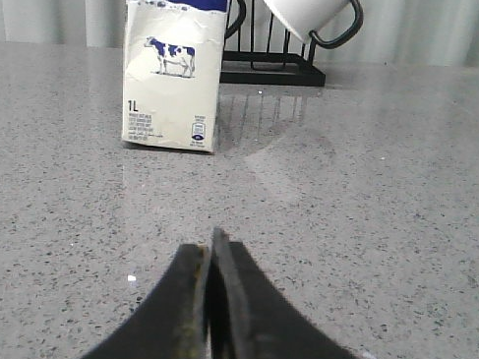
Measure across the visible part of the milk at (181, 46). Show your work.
True size ≈ 7.2 cm
Endpoints: (125, 41), (223, 50)
Size in pixels = √((223 − 125)² + (50 − 41)²) = 98 px
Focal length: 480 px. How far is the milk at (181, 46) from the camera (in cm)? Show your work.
Distance = focal length × true size ÷ size in pixels = 480 × 7.2 ÷ 98 = 35.3 cm
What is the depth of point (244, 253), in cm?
11.3
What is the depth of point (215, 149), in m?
0.401
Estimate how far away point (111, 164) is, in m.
0.360
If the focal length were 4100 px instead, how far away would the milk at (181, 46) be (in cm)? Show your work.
Distance = focal length × true size ÷ size in pixels = 4100 × 7.2 ÷ 98 = 301.2 cm
